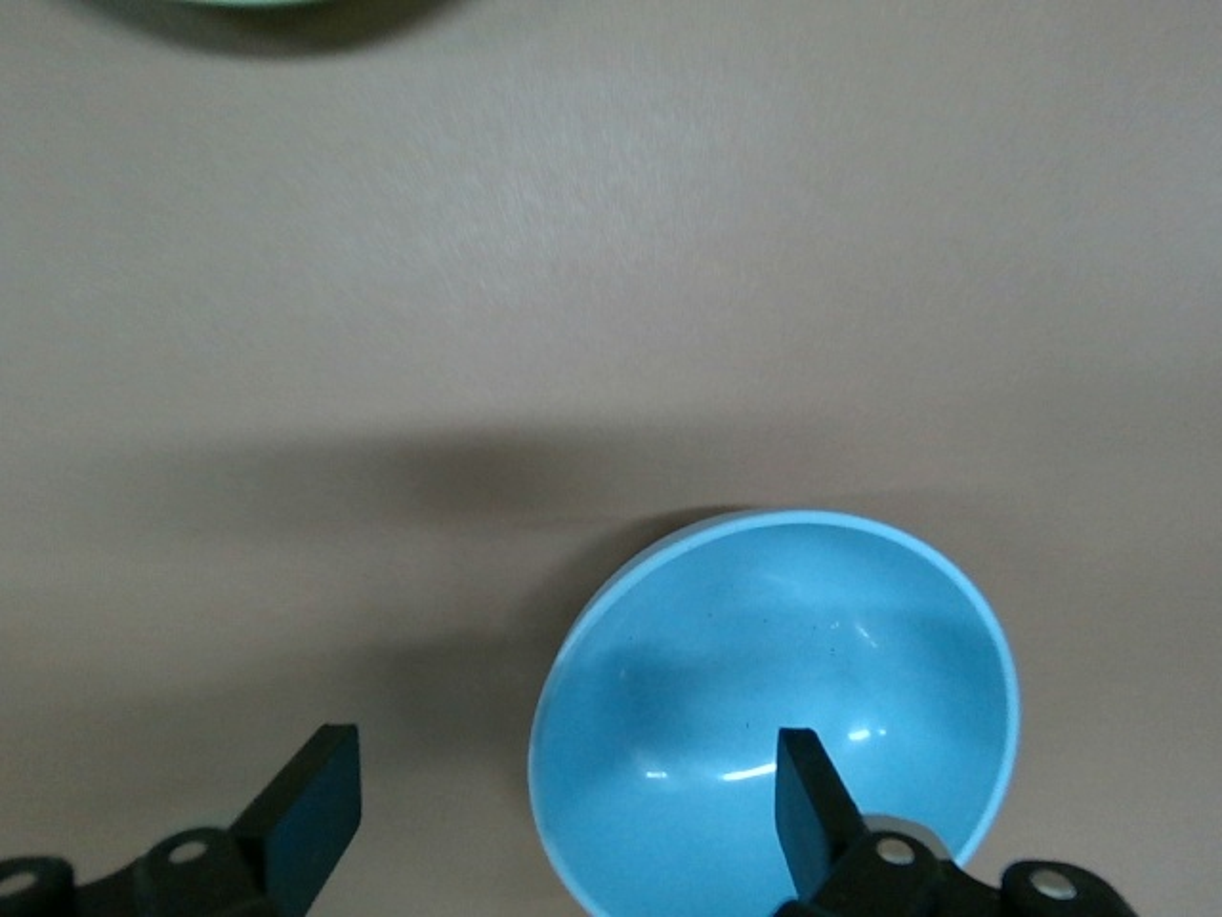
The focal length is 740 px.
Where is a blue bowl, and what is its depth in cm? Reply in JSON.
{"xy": [802, 633], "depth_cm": 23.5}
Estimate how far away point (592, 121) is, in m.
0.209
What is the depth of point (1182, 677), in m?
0.268
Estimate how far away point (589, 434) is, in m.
0.225
